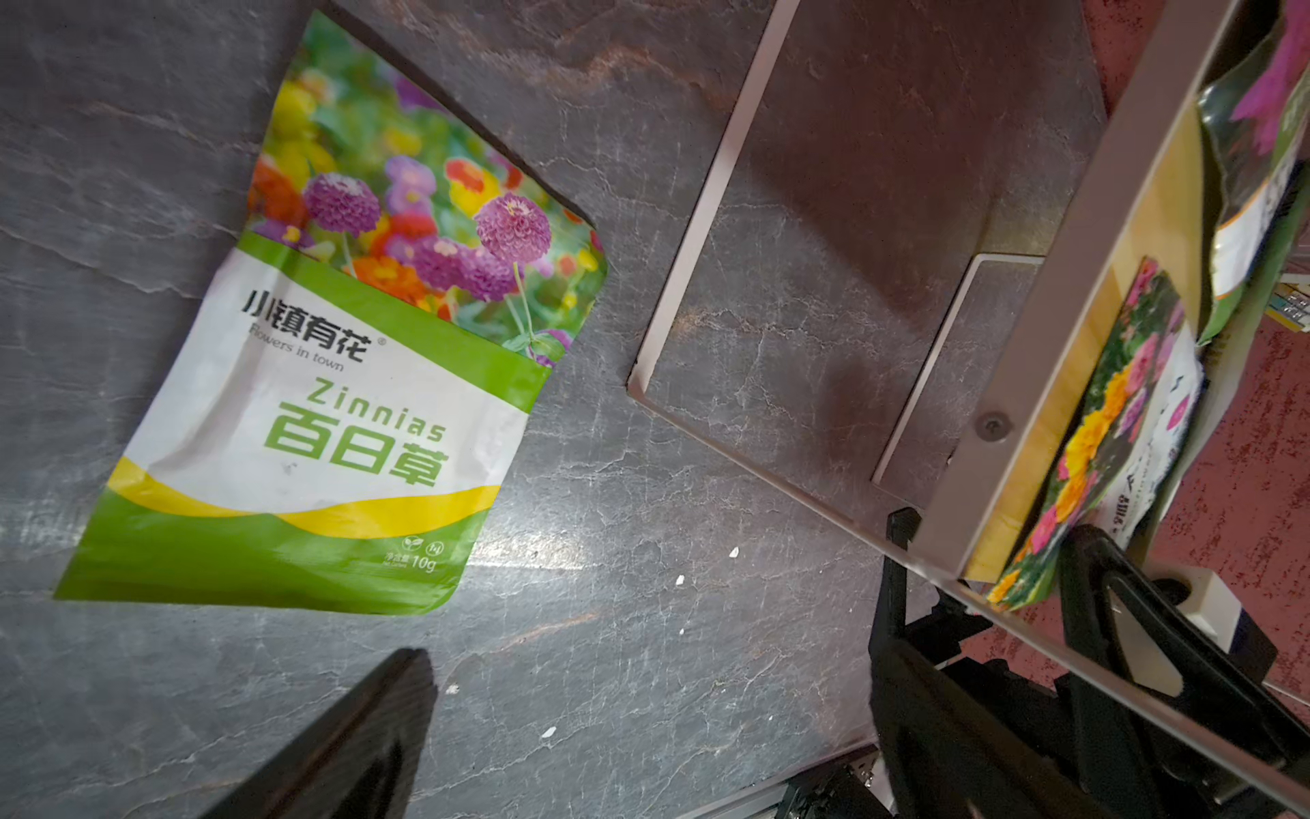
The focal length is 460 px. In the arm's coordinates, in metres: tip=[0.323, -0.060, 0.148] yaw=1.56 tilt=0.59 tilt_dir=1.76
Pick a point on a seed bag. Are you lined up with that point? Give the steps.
Seed bag: at (307, 479)
Spot straight below the gripper: (484, 440)
Offset right in the image: about -0.062 m
Offset up in the image: about -0.001 m
Image right, in the arm's axes = (cos(yaw), sin(yaw)) = (cos(1.56), sin(1.56)) = (0.011, 1.000)
Image up, in the arm's axes = (-sin(yaw), cos(yaw)) = (-1.000, 0.011)
Move = offset right * image right + offset up * image up = -0.062 * (0.011, 1.000) + (-0.001) * (-1.000, 0.011) = (0.000, -0.062) m
Goal = tip + move = (0.323, -0.060) + (0.000, -0.062) = (0.323, -0.122) m
Distance to move = sqrt(0.000^2 + (-0.062)^2) = 0.062 m
Lined up (within 0.02 m)? 0.062 >= 0.02, so no
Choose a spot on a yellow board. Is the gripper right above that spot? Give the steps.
Yellow board: at (1162, 234)
Spot straight below the gripper: (484, 440)
Offset right in the image: about 0.144 m
Offset up in the image: about 0.077 m
Image right, in the arm's axes = (cos(yaw), sin(yaw)) = (cos(1.56), sin(1.56)) = (0.011, 1.000)
Image up, in the arm's axes = (-sin(yaw), cos(yaw)) = (-1.000, 0.011)
Move = offset right * image right + offset up * image up = 0.144 * (0.011, 1.000) + 0.077 * (-1.000, 0.011) = (-0.075, 0.145) m
Goal = tip + move = (0.323, -0.060) + (-0.075, 0.145) = (0.248, 0.085) m
Distance to move = sqrt((-0.075)^2 + 0.145^2) = 0.163 m
Lined up (within 0.02 m)? 0.163 >= 0.02, so no
